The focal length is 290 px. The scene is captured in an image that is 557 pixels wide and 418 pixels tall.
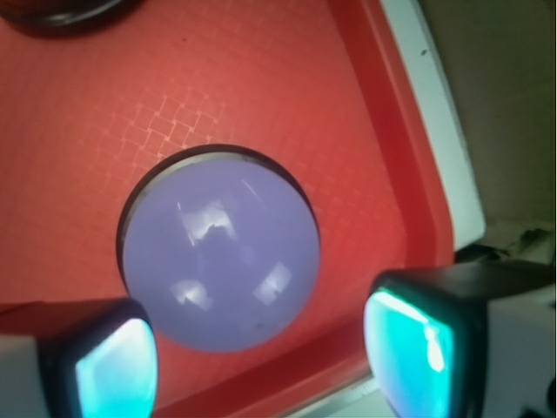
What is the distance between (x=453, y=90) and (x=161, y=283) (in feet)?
0.602

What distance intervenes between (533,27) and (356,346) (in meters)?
0.169

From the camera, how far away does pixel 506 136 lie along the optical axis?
0.141 meters

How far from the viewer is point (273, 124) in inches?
5.37

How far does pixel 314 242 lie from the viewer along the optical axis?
0.348 ft

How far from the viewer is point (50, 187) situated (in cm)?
11.8

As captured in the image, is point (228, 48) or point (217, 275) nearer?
point (217, 275)

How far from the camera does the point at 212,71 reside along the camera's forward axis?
12.9cm

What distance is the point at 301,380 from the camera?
133mm

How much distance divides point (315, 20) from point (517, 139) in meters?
0.120

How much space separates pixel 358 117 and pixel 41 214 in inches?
6.08

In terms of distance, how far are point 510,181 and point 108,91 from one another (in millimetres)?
209

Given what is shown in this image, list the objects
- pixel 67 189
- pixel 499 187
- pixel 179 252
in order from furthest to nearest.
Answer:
pixel 499 187 > pixel 67 189 > pixel 179 252

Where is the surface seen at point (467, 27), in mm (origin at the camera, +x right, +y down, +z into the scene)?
(105, -96, 135)

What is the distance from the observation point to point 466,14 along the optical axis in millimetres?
132

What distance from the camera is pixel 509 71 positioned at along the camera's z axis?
126 mm

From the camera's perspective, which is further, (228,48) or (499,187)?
(499,187)

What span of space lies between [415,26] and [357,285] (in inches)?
5.84

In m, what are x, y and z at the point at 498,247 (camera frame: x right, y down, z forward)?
(0.145, 0.021, 0.168)

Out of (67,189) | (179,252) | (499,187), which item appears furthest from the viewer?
(499,187)

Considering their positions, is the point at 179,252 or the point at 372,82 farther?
the point at 372,82

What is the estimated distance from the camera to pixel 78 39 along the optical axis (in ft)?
0.381

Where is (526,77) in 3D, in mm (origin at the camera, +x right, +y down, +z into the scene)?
(124, -64, 120)
